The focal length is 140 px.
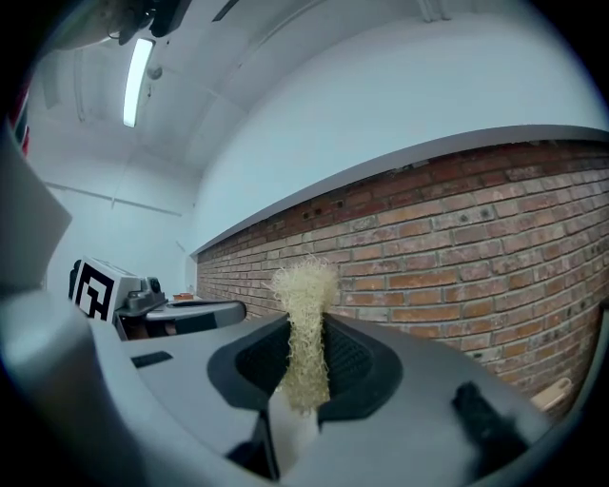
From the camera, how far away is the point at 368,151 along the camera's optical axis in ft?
1.44

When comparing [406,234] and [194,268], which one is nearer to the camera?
[406,234]

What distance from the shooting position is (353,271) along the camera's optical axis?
0.56 metres

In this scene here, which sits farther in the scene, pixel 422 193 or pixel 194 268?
pixel 194 268

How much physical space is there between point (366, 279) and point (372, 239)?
157 millimetres

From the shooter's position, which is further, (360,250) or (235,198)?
(235,198)

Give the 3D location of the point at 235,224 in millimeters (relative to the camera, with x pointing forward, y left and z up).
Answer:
(978, 512, 139)

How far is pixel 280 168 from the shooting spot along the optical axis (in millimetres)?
740

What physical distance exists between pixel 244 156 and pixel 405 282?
147.6 cm

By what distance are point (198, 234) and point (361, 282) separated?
214.4cm

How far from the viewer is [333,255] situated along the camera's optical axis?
0.63 metres

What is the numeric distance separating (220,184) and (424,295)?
6.346ft

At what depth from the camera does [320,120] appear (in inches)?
24.31

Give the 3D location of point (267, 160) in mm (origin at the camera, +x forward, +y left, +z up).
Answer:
(847, 250, 548)

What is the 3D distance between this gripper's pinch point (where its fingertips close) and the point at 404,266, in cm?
49.1

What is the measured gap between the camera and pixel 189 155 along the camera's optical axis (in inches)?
80.16

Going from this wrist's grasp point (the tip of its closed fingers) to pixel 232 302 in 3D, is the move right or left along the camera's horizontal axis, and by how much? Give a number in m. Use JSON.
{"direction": "left", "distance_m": 0.077}

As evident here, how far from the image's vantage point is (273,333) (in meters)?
0.07

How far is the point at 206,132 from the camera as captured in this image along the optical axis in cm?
168.7

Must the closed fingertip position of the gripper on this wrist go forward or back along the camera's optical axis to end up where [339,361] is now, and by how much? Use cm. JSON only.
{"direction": "back", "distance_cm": 3.4}

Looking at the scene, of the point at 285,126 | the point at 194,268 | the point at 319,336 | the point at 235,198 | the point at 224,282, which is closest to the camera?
the point at 319,336

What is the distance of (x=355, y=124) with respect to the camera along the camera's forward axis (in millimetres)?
486

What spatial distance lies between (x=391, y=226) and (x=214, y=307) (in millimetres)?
570

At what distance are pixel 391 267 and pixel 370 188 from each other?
0.34m

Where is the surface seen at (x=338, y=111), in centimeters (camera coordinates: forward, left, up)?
(55.3, -15.8, 65.2)

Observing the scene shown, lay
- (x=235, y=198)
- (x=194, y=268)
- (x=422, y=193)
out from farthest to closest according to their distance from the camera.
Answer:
(x=194, y=268) > (x=235, y=198) > (x=422, y=193)

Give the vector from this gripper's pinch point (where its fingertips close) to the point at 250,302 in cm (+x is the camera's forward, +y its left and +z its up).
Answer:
(86.1, 39.6, -37.5)
